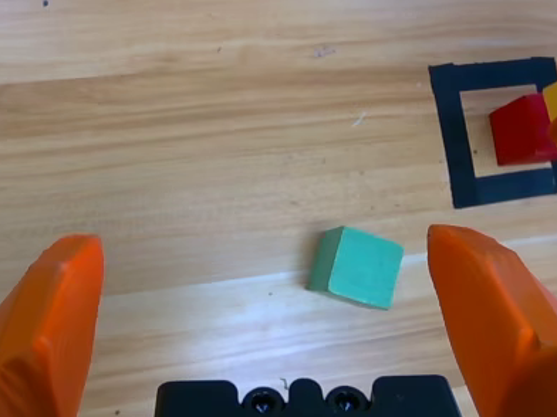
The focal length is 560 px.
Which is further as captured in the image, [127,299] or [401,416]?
[127,299]

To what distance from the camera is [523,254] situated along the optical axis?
404 mm

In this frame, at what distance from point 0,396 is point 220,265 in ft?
0.872

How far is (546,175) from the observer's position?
1.369 feet

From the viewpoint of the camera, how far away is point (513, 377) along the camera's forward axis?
103 mm

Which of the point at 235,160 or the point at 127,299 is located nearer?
the point at 127,299

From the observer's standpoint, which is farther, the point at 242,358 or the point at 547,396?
the point at 242,358

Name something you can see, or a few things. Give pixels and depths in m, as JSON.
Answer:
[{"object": "green cube", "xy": [354, 267], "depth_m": 0.330}]

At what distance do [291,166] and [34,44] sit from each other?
0.182 m

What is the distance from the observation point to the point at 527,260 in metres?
0.404

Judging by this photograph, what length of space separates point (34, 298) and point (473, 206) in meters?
0.348

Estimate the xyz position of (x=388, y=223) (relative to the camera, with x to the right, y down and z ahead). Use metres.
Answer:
(0.073, 0.010, 0.383)

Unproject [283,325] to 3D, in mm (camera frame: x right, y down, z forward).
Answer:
(3, 75, 356)

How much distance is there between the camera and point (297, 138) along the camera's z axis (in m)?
0.377

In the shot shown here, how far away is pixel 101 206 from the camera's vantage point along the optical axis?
1.115ft

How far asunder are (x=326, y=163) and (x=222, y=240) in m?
0.087

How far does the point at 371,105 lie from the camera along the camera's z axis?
0.393 m

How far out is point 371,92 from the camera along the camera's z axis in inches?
15.51
